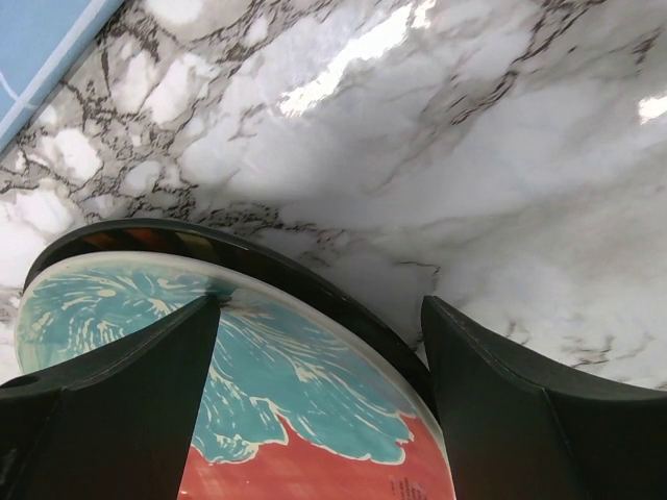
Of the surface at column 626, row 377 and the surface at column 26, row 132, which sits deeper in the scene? the surface at column 26, row 132
